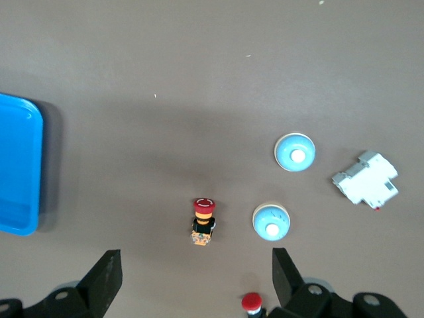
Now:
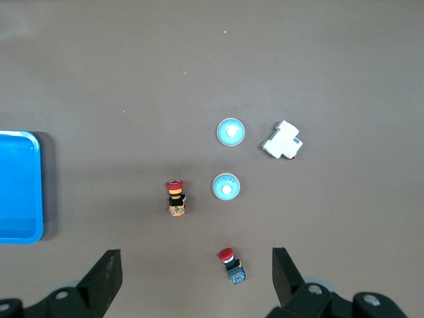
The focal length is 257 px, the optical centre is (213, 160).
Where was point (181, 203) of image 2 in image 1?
[208, 231]
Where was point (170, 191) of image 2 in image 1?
[197, 213]
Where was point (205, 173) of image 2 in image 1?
[247, 197]
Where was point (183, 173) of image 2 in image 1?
[217, 191]
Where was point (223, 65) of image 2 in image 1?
[306, 54]
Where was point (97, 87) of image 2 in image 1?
[124, 56]
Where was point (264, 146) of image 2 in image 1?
[339, 183]
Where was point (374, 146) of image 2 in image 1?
out of view
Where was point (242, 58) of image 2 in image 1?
[338, 48]
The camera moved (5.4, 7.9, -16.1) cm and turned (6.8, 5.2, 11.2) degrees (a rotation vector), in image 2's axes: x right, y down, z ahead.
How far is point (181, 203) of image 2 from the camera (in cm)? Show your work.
In image 1: (208, 231)
Lens distortion: small
With the camera's turn undone = (208, 231) rotated by (-6.8, -5.2, -11.2) degrees = (202, 267)
Parallax in y = 267 - 203 = 64 px
Pixels from centre = 267 - 160 = 107 px
Depth = (focal length * move down - pixels from centre * move ahead) / parallax = (257 * 7.9 - 107 * (-16.1)) / 64 = (2030.3 - (-1722.7)) / 64 = 3753 / 64 = 58.6 cm
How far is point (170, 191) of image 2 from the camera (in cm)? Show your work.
In image 1: (197, 213)
Lens distortion: small
With the camera's turn undone = (197, 213) rotated by (-6.8, -5.2, -11.2) degrees = (187, 251)
Parallax in y = 251 - 191 = 60 px
Pixels from centre = 251 - 160 = 91 px
Depth = (focal length * move down - pixels from centre * move ahead) / parallax = (257 * 7.9 - 91 * (-16.1)) / 60 = (2030.3 - (-1465.1)) / 60 = 3495.4 / 60 = 58.3 cm
